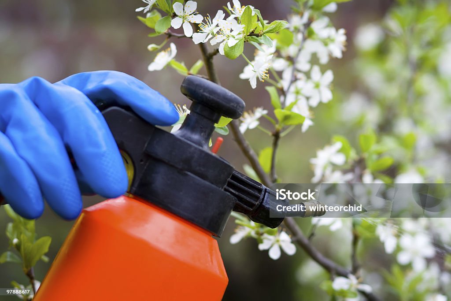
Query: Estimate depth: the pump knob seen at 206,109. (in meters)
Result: 0.359 meters.
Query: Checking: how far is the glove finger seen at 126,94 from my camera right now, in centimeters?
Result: 34.8 centimeters.
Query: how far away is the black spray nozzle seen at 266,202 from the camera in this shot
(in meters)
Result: 0.373 meters.
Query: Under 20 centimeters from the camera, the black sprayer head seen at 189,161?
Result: No.
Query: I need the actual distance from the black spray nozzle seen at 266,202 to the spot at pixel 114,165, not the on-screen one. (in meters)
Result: 0.092 meters.
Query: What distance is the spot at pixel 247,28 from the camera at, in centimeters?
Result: 38.5 centimeters.
